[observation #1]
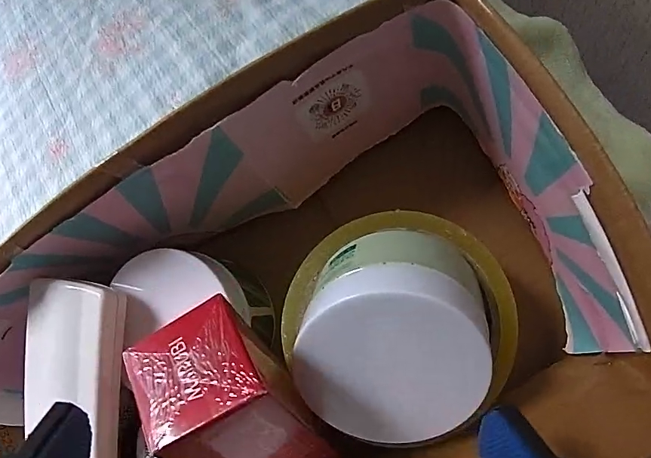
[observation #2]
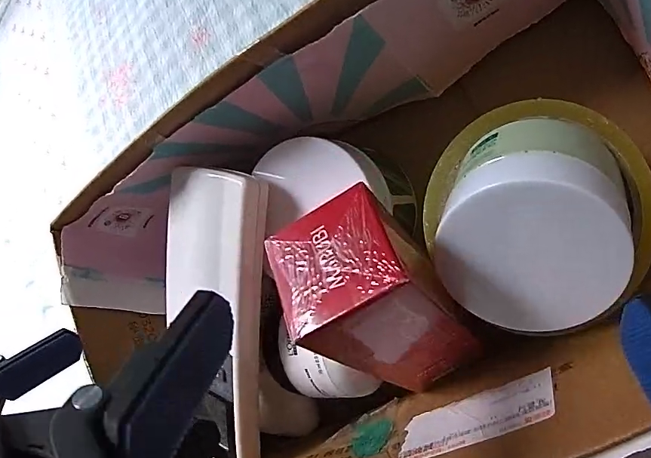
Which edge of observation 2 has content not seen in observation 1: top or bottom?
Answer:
bottom
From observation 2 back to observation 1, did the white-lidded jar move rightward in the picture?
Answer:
no
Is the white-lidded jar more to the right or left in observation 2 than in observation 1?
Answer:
right
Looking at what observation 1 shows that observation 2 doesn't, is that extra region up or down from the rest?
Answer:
up
